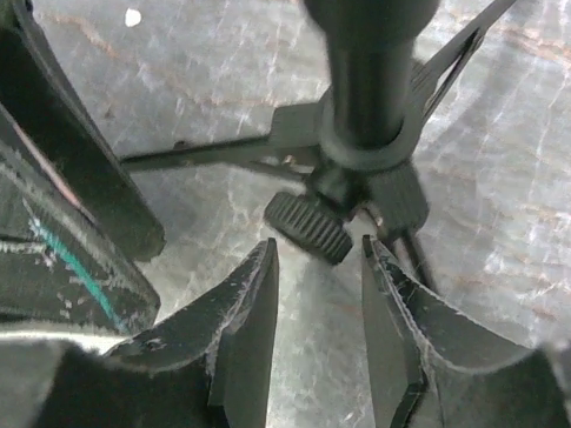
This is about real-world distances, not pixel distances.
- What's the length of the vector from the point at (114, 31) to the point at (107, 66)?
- Approximately 16 millimeters
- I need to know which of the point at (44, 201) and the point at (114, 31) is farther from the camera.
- The point at (114, 31)
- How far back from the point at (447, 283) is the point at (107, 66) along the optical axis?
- Approximately 36 millimeters
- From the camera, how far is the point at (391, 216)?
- Approximately 108 millimeters
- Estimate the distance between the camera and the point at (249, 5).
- Approximately 200 millimeters
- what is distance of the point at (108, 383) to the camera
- Approximately 45 millimeters
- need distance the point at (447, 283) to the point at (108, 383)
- Approximately 140 millimeters
